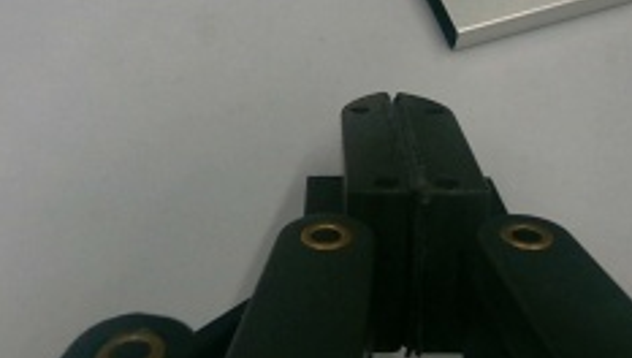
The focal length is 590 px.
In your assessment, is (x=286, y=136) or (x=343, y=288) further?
(x=286, y=136)

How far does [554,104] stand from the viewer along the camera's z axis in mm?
118

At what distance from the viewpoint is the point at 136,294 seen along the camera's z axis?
105mm

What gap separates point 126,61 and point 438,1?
6.8 centimetres

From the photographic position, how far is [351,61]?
0.405 ft

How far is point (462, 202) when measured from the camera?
7.5 cm

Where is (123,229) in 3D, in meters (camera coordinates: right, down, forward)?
(-0.035, 0.009, 0.110)

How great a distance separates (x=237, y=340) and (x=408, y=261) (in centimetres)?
2.9

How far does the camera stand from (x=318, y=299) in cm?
6.2

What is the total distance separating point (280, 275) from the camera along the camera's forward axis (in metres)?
0.07

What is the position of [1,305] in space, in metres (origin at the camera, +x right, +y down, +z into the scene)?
(-0.054, 0.022, 0.105)

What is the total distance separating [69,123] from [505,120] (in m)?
0.09

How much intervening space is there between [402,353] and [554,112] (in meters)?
0.06

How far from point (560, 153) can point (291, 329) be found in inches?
3.06

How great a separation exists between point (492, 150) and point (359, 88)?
1.17 inches

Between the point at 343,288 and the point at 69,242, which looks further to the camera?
the point at 69,242

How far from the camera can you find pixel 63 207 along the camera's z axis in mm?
112

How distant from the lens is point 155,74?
123mm

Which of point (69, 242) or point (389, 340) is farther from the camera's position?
point (69, 242)

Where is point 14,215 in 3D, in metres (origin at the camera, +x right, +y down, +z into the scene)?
(-0.055, 0.007, 0.111)

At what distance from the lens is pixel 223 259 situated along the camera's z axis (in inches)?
4.21
